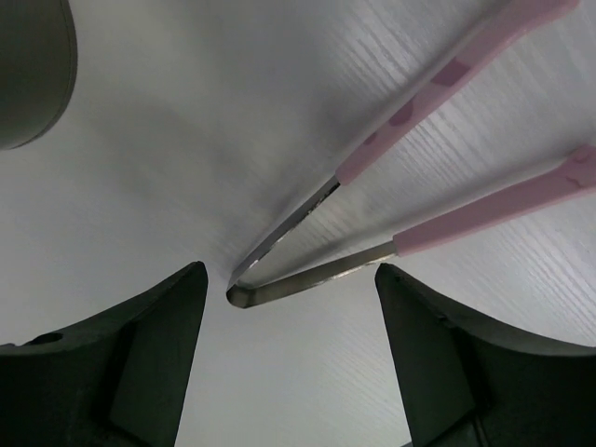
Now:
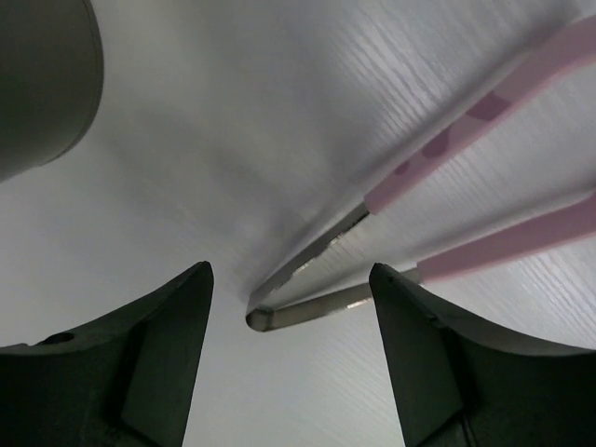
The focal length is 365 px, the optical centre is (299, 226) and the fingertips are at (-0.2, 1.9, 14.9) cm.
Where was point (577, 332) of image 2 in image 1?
[558, 305]
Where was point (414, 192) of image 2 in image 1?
[384, 162]
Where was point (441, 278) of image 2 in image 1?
[417, 250]
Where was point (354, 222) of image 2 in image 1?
[326, 193]
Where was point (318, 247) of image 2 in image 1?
[294, 220]
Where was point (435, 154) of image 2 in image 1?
[401, 121]
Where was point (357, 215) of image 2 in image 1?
[328, 187]
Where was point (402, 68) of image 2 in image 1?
[368, 39]
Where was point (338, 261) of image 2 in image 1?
[315, 236]
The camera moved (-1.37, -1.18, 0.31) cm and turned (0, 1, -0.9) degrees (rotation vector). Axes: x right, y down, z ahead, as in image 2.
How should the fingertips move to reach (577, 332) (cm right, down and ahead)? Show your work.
Same point in image 1: (558, 305)
Lens distortion: small
Corrected for the turn = (558, 305) rotated by (0, -1, 0.9) degrees = (547, 308)
Disparity in x = 547 - 577 = -30 px
Pixels from centre = 547 - 299 = 248 px
Depth = (focal length × move right - pixels from centre × move ahead) / disparity = (365 × (-1.37) - 248 × 0.31) / (-30) = (-500.05 - 76.88) / (-30) = -576.93 / (-30) = 19.2 cm
Right of the camera ≈ 14.9 cm
Down from the camera ≈ 5.7 cm
From the fingertips = (right, down, depth) - fingertips = (14.9, 5.7, 19.2) - (-0.2, 1.9, 14.9) = (15.1, 3.8, 4.3) cm
Between the fingers? no
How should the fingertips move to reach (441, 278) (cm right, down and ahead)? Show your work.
Same point in image 1: (417, 250)
Lens distortion: small
Corrected for the turn = (417, 250) rotated by (0, -1, 0.9) degrees = (410, 252)
Disparity in x = 410 - 441 = -31 px
Pixels from centre = 410 - 299 = 111 px
Depth = (focal length × move right - pixels from centre × move ahead) / disparity = (365 × (-1.37) - 111 × 0.31) / (-31) = (-500.05 - 34.41) / (-31) = -534.46 / (-31) = 17.2 cm
Right of the camera = (x - centre x) × depth / focal length = (441 - 299) × 17.2 / 365 = 6.7 cm
Down from the camera = (y - centre y) × depth / focal length = (278 - 226) × 17.2 / 365 = 2.5 cm
From the fingertips = (right, down, depth) - fingertips = (6.7, 2.5, 17.2) - (-0.2, 1.9, 14.9) = (6.9, 0.6, 2.3) cm
Between the fingers? no
